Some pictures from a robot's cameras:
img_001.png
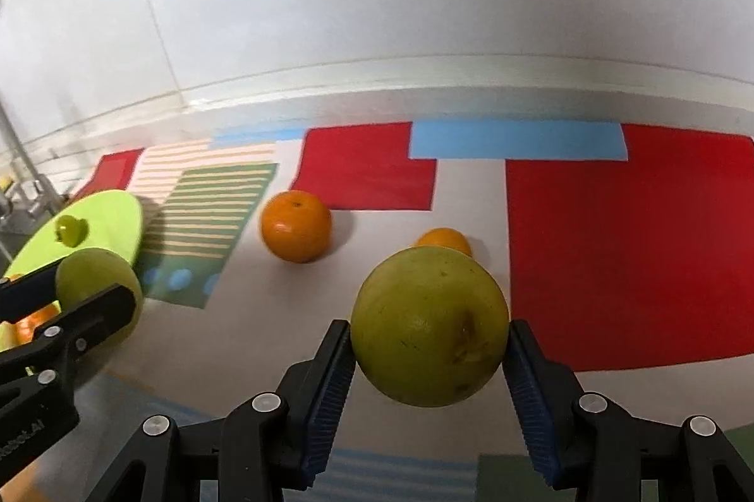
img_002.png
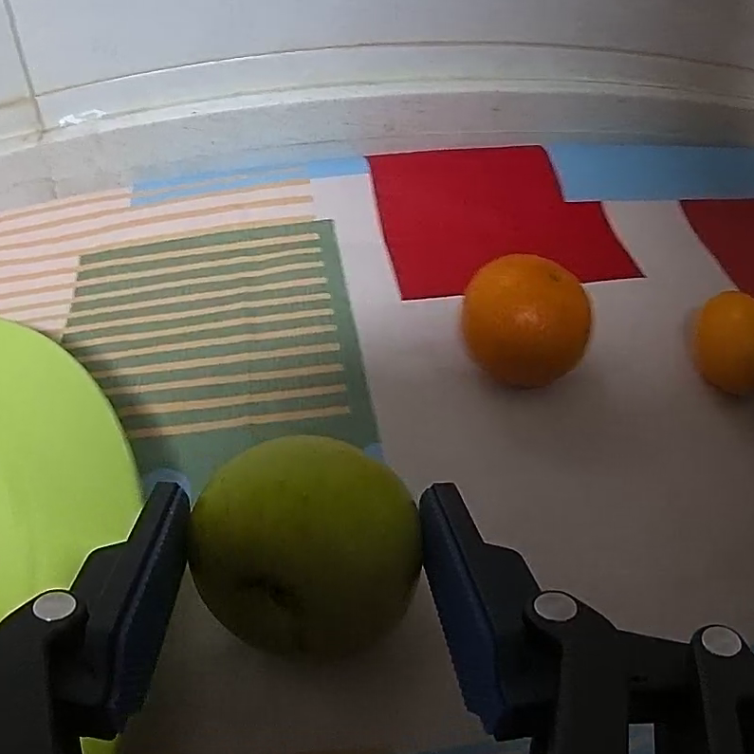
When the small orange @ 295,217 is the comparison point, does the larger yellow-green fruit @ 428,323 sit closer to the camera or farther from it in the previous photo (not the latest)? closer
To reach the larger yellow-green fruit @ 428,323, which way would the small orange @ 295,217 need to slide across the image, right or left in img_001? right
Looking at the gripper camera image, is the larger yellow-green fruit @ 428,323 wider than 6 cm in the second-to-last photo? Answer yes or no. no
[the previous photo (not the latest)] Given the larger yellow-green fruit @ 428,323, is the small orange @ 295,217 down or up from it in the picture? up
